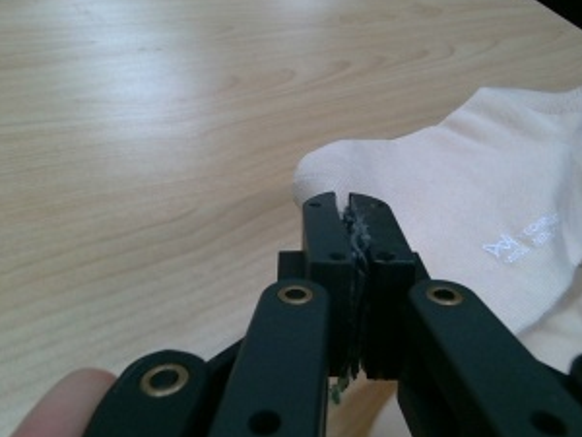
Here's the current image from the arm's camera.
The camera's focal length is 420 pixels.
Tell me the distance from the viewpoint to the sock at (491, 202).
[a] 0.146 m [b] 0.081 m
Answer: [a] 0.146 m
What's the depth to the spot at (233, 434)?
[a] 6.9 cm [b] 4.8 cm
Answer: [b] 4.8 cm
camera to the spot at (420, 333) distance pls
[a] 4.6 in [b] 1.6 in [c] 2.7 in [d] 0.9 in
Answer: [c] 2.7 in
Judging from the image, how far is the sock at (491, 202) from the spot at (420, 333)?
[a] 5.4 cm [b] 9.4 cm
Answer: [b] 9.4 cm
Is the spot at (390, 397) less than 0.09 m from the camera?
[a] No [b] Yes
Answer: [a] No
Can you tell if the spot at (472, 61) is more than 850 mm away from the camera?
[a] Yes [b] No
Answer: [b] No
